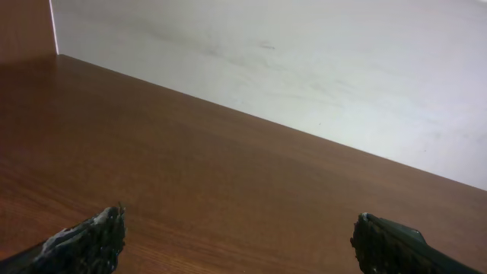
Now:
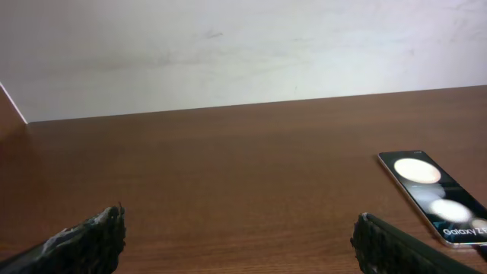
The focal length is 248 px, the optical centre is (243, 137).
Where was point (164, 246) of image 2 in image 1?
[156, 225]
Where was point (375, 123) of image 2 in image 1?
[382, 187]
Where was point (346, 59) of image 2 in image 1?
[376, 118]
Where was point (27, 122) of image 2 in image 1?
[58, 52]
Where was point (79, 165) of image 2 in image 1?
[96, 114]
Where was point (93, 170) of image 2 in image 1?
[108, 124]
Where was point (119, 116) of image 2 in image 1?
[146, 82]
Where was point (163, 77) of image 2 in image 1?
[204, 64]
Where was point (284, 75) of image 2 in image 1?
[314, 109]
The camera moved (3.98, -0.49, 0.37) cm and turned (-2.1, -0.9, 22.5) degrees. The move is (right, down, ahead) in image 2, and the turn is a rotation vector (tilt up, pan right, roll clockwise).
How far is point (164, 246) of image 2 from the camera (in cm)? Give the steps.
In image 1: (156, 225)
Lens distortion: small
With the camera's turn undone = (156, 225) rotated by (2.1, 0.9, -22.5) degrees = (199, 240)
Disparity in x = 199 - 164 = 35 px
Pixels from centre = 199 - 243 = -44 px
Depth = (focal length * move right - pixels from centre * move ahead) / disparity = (248 * 3.98 - (-44) * 0.37) / 35 = (987.04 - (-16.28)) / 35 = 1003.32 / 35 = 28.7 cm
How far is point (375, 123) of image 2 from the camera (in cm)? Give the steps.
In image 1: (382, 187)
Lens distortion: small
With the camera's turn undone = (382, 187) rotated by (2.1, 0.9, -22.5) degrees = (394, 120)
Disparity in x = 394 - 375 = 19 px
Pixels from centre = 394 - 243 = 151 px
Depth = (focal length * move right - pixels from centre * move ahead) / disparity = (248 * 3.98 - 151 * 0.37) / 19 = (987.04 - 55.87) / 19 = 931.17 / 19 = 49.0 cm
